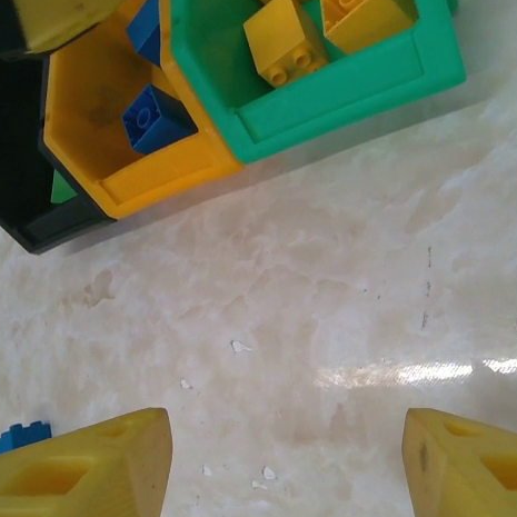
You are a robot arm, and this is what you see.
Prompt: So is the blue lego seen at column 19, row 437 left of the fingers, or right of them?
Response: That's left.

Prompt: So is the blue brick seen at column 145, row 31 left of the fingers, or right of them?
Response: That's left.

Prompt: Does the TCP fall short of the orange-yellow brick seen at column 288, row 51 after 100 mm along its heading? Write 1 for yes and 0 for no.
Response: 1

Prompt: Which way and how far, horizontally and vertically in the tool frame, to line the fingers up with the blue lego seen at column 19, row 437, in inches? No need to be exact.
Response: The gripper should go 9 in left and 8 in down.

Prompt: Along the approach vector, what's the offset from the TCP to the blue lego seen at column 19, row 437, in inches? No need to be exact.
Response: 7 in.

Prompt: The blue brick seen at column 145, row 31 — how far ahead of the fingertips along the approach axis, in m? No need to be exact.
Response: 0.29 m from the fingertips.

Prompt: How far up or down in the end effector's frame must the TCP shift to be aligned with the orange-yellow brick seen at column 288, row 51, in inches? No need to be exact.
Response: Shift 3 in up.

